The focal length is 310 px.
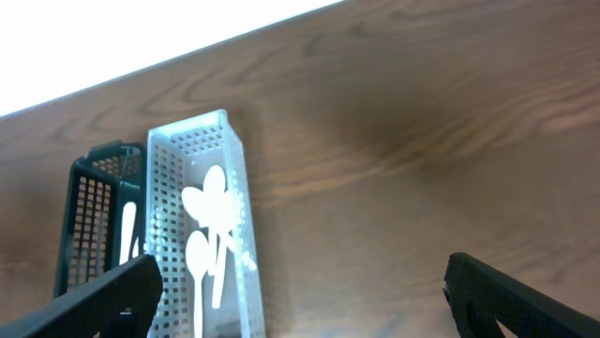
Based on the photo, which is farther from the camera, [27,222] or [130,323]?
[27,222]

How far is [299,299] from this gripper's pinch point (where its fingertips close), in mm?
346

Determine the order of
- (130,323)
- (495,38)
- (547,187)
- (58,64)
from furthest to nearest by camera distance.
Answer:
(58,64) → (495,38) → (547,187) → (130,323)

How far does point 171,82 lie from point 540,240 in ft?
2.15

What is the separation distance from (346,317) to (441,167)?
0.24m

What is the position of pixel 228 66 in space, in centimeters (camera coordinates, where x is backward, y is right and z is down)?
(-58.8, -13.4, -19.6)

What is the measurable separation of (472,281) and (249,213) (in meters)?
0.40

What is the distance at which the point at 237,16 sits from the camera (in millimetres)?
573

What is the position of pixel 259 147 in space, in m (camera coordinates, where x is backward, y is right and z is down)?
(-0.508, -0.063, -0.033)

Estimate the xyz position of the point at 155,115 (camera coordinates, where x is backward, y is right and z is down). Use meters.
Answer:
(-0.585, -0.274, -0.100)

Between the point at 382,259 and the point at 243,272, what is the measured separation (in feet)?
0.60

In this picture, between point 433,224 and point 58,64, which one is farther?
point 58,64

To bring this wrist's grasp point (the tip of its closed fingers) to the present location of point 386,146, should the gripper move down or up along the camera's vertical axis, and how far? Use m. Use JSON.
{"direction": "up", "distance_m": 0.066}

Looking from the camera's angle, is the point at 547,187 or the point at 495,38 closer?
the point at 547,187

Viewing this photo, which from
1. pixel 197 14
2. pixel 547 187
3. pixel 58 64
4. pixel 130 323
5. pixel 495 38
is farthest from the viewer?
pixel 58 64

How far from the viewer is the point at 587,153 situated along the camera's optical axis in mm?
393

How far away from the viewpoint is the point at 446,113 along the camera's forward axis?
456 mm

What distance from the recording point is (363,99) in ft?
1.63

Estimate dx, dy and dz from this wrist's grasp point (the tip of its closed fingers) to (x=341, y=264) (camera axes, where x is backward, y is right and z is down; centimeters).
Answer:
(-31.9, 6.1, 9.6)

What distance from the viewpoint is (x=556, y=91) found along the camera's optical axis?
1.410 ft

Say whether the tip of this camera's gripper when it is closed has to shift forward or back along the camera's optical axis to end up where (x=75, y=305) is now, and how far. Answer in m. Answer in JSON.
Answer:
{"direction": "back", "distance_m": 0.033}

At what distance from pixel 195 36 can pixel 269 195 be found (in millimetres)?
361

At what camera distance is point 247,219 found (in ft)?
1.42

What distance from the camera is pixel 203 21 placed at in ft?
1.86

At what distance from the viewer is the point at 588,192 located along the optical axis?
37.7cm

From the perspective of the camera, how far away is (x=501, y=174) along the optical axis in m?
0.41

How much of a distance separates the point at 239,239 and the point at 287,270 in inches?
3.79
